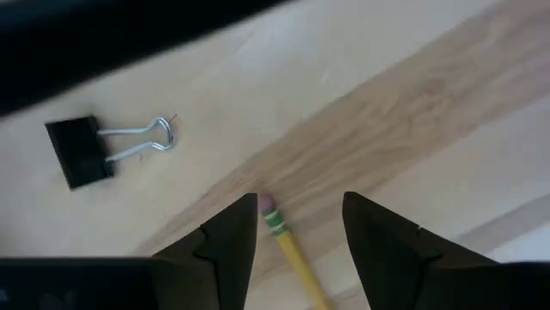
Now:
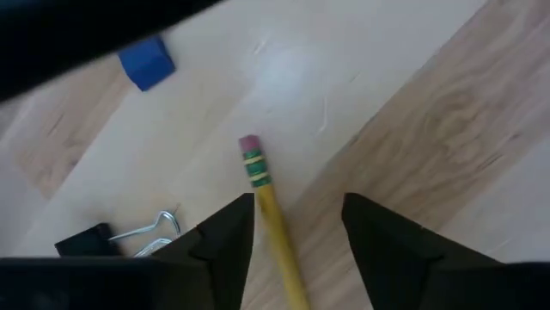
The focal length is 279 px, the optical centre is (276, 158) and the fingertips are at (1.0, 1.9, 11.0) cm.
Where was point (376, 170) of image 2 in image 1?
[356, 125]
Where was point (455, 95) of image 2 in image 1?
[431, 82]
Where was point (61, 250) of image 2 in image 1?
[52, 133]
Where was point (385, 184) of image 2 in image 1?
[359, 138]
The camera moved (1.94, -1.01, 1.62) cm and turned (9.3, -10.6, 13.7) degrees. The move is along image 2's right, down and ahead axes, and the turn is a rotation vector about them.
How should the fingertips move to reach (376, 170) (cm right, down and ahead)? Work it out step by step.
Same point in image 1: (356, 125)
Lens distortion: small
With the camera's turn undone = (356, 125) rotated by (-9.3, 10.6, -13.7) degrees = (408, 144)
Parallax in x = 408 - 376 = 32 px
Pixels from centre = 408 - 276 = 132 px
Depth = (focal length · move right - pixels from centre · move ahead) / parallax = (279 · 1.94 - 132 · 1.62) / 32 = (541.26 - 213.84) / 32 = 327.42 / 32 = 10.2 cm
Right of the camera = (x - centre x) · depth / focal length = (376 - 276) · 10.2 / 279 = 3.7 cm
Down from the camera = (y - centre y) · depth / focal length = (170 - 158) · 10.2 / 279 = 0.4 cm
Offset = (right, down, depth) - fingertips = (3.7, 0.4, 10.2) - (1.0, 1.9, 11.0) = (2.7, -1.5, -0.8) cm
Between the fingers? maybe
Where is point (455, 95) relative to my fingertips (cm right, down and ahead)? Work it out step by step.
Same point in image 1: (431, 82)
Lens distortion: small
With the camera's turn undone = (431, 82) rotated by (-9.3, 10.6, -13.7) degrees = (478, 79)
Parallax in x = 478 - 455 = 23 px
Pixels from centre = 478 - 276 = 202 px
Depth = (focal length · move right - pixels from centre · move ahead) / parallax = (279 · 1.94 - 202 · 1.62) / 23 = (541.26 - 327.24) / 23 = 214.02 / 23 = 9.3 cm
Right of the camera = (x - centre x) · depth / focal length = (455 - 276) · 9.3 / 279 = 6.0 cm
Down from the camera = (y - centre y) · depth / focal length = (95 - 158) · 9.3 / 279 = -2.1 cm
Offset = (right, down, depth) - fingertips = (6.0, -2.1, 9.3) - (1.0, 1.9, 11.0) = (5.0, -4.0, -1.7) cm
Between the fingers? no
